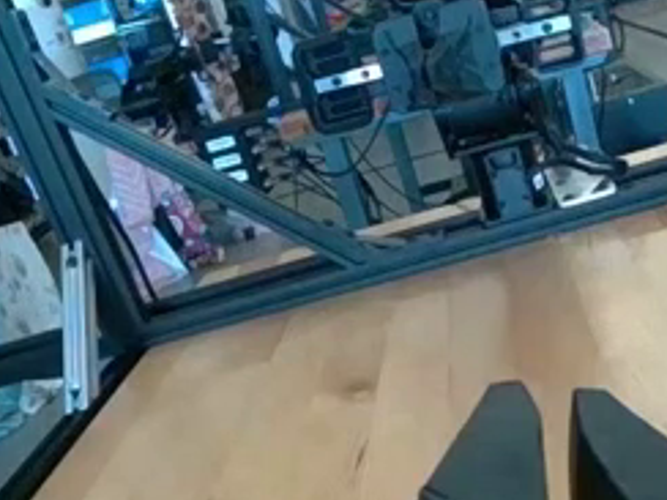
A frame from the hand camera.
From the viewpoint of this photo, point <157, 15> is 4577 millimetres away.
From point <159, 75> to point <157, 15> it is 2360 millimetres.
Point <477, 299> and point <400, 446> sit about 190 millimetres from each other.
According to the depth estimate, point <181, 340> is 806 millimetres from the camera.
